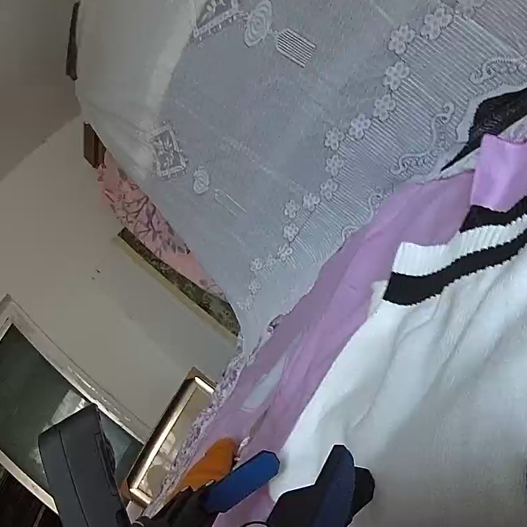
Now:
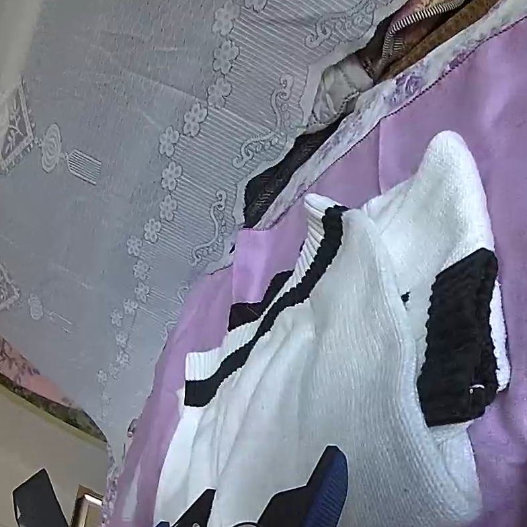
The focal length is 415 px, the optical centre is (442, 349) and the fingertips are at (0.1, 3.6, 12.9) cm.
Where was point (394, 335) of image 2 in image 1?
out of view
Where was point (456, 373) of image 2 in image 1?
out of view
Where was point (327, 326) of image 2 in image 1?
out of view
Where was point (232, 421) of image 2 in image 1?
[492, 319]
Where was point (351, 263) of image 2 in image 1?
out of view
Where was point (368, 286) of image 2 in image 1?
out of view
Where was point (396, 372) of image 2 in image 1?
out of view
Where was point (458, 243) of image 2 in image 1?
out of view
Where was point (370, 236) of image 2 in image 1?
out of view
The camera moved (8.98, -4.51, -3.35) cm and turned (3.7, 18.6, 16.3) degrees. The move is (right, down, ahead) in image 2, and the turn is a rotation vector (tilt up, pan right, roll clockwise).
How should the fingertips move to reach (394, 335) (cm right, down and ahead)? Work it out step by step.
Same point in image 1: out of view, so can't triangulate
Estimated depth: about 14.7 cm
Right of the camera = (x - centre x) * depth / focal length = (394 - 442) * 14.7 / 415 = -1.7 cm
Down from the camera = (y - centre y) * depth / focal length = (335 - 349) * 14.7 / 415 = -0.5 cm
From the fingertips = (right, down, depth) - fingertips = (-1.7, -0.5, 14.7) - (0.1, 3.6, 12.9) = (-1.8, -4.1, 1.8) cm
If I closed now, would that point be between the fingertips? no
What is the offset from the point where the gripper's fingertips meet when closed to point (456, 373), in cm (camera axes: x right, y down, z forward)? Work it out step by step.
Same point in image 1: out of view, so can't triangulate
Estimated depth: about 12.1 cm
Right of the camera = (x - centre x) * depth / focal length = (456 - 442) * 12.1 / 415 = 0.4 cm
Down from the camera = (y - centre y) * depth / focal length = (373 - 349) * 12.1 / 415 = 0.7 cm
From the fingertips = (right, down, depth) - fingertips = (0.4, 0.7, 12.1) - (0.1, 3.6, 12.9) = (0.3, -2.9, -0.8) cm
If I closed now, would that point be between the fingertips? no
